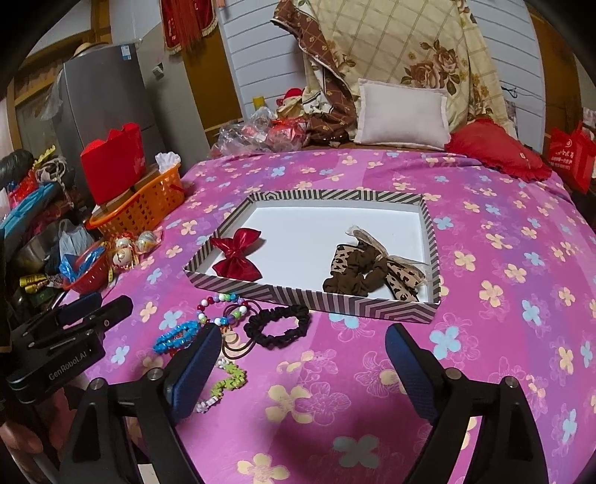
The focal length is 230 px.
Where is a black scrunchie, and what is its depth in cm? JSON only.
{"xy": [257, 321], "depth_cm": 25.3}
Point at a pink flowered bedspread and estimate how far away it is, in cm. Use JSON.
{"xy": [323, 410], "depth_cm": 17.5}
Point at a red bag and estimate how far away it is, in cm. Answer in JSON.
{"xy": [114, 162], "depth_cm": 39.4}
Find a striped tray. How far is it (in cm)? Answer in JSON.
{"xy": [392, 309], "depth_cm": 21.5}
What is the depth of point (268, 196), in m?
0.44
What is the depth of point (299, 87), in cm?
94.3
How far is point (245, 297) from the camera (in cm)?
29.2
